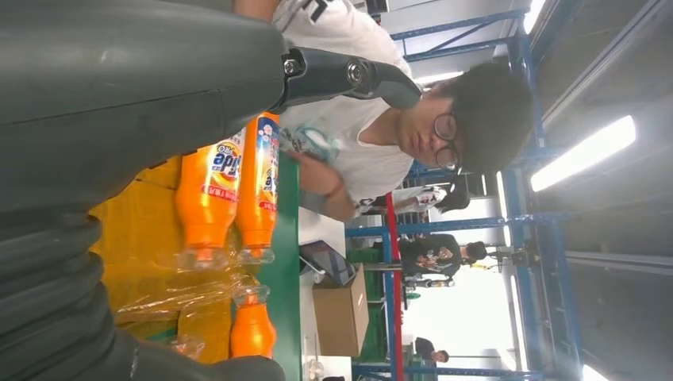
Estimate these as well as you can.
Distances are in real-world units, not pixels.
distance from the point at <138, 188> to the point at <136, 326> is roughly 159 millimeters
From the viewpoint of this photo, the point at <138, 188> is 406 millimeters away.
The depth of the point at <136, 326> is 385 millimeters.
